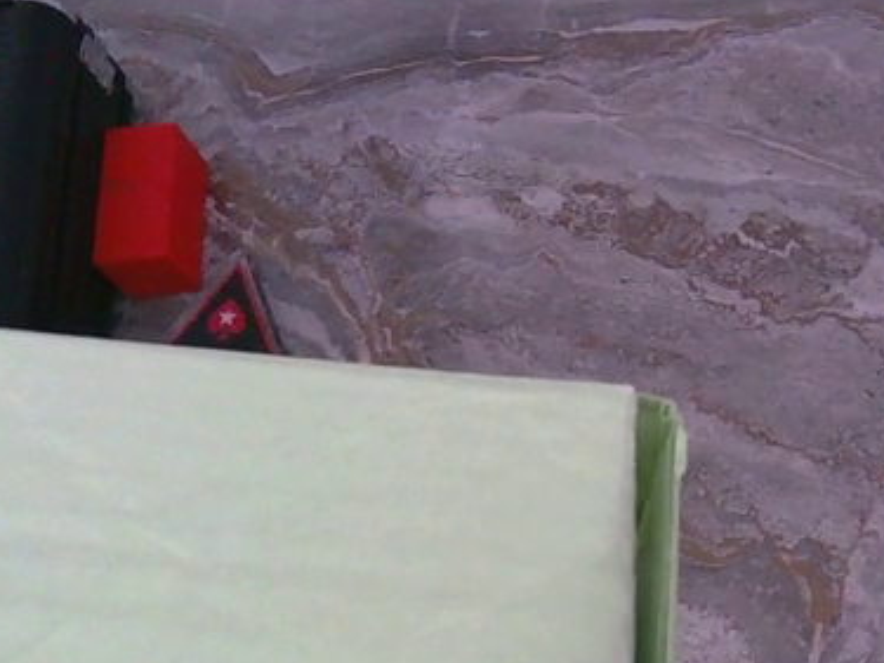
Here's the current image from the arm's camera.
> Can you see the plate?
no
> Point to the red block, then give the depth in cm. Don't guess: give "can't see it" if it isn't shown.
(152, 206), 35 cm
